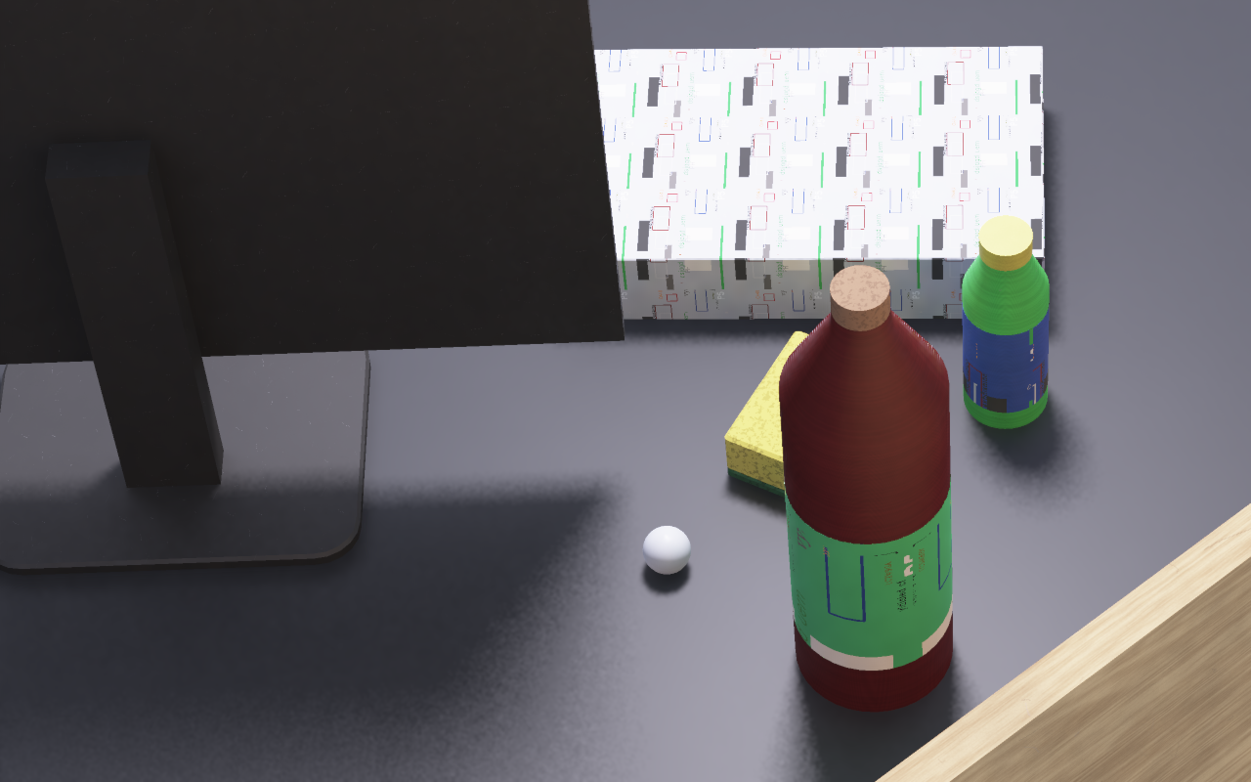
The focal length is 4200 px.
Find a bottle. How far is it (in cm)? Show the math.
Position in the image: (868, 501)
Edges: (785, 493), (950, 483)
Span in the image = √((950 − 785)² + (493 − 483)²) = 165 px
Actual span ≈ 8.6 cm
Depth = focal length × actual span / span in the image = 4200 × 8.6 / 165 = 218.9 cm
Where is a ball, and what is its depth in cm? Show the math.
Position in the image: (667, 549)
Edges: (649, 566), (683, 533)
Span in the image = √((683 − 649)² + (566 − 533)²) = 47 px
Actual span ≈ 2.7 cm
Depth = focal length × actual span / span in the image = 4200 × 2.7 / 47 = 241.3 cm
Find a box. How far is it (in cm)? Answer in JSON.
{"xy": [814, 173], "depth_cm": 249.5}
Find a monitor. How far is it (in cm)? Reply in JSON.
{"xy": [269, 253], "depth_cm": 231.7}
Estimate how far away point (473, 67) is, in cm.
219.9
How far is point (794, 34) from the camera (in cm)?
264.3
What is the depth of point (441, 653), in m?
2.363
